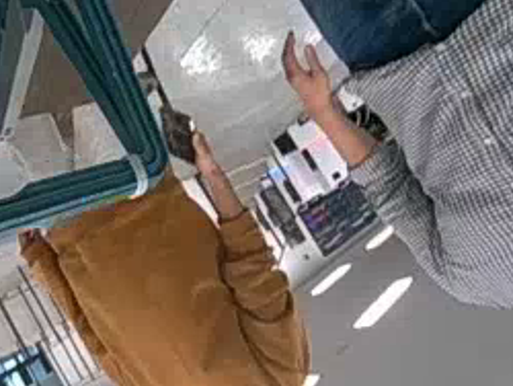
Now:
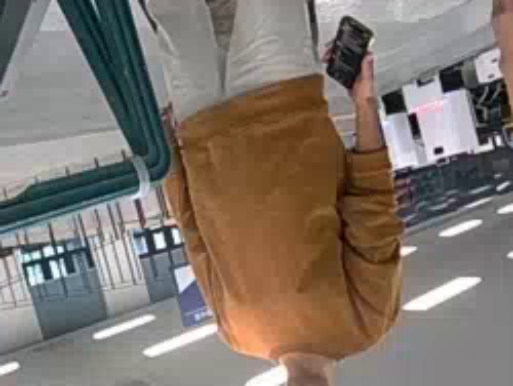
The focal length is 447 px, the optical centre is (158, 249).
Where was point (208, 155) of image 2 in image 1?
[79, 259]
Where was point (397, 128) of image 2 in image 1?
[296, 165]
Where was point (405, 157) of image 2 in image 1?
[311, 188]
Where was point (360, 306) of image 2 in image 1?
[270, 368]
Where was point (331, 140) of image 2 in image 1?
[197, 215]
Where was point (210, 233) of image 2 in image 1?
[105, 332]
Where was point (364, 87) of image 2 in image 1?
[203, 161]
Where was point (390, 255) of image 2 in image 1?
[284, 308]
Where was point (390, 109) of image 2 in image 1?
[285, 150]
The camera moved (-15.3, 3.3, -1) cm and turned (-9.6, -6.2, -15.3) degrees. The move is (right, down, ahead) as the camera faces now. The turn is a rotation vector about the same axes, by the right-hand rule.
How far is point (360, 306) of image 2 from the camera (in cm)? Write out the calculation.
In image 1: (270, 368)
Lens distortion: small
With the camera's turn undone = (270, 368) rotated by (9.6, 6.2, 15.3) degrees = (292, 325)
Disparity in x = 292 − 360 = -68 px
Pixels from centre = 292 − 158 = 134 px
Depth = (focal length × move right − pixels from centre × move ahead) / disparity = (447 × (-15.3) − 134 × (-1)) / (-68) = (-6839.1 − (-134)) / (-68) = -6705.1 / (-68) = 98.6 cm
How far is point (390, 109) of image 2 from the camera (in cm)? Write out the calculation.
In image 1: (285, 150)
Lens distortion: small
With the camera's turn undone = (285, 150) rotated by (9.6, 6.2, 15.3) degrees = (381, 111)
Disparity in x = 381 − 390 = -9 px, too small to triangulate
Depth ≈ 590.0 cm
